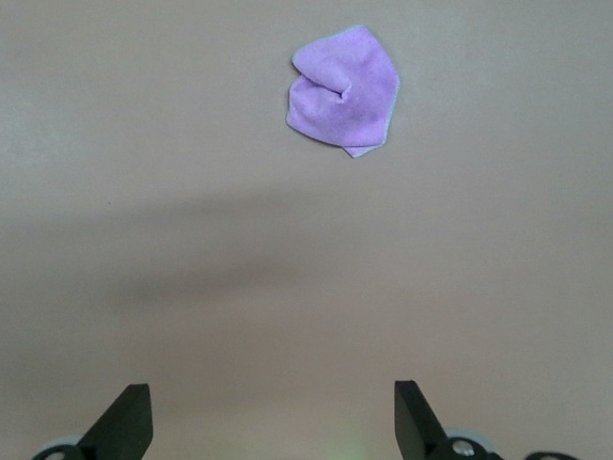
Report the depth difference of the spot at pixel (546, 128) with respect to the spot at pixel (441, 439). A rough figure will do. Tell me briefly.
by 45 cm

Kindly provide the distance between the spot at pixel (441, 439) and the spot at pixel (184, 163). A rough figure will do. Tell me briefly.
52 cm

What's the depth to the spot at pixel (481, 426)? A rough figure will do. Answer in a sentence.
The spot at pixel (481, 426) sits about 68 cm away.

